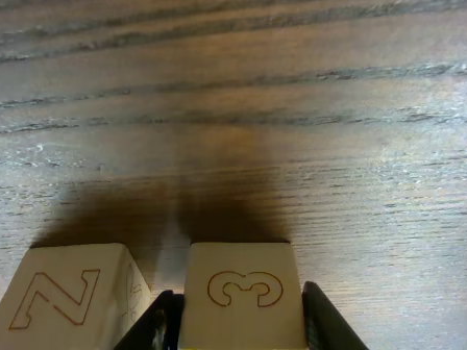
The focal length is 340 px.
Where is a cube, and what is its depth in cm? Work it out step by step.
Position in the image: (243, 338)
Edge pixels: (185, 308), (302, 308)
Apparent size = 302 − 185 = 117 px
Real size ≈ 2.8 cm
Depth = focal length × real size / apparent size = 340 × 2.8 / 117 = 8.1 cm
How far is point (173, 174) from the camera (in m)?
0.08
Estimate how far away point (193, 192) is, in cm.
8.2
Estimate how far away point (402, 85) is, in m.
0.06
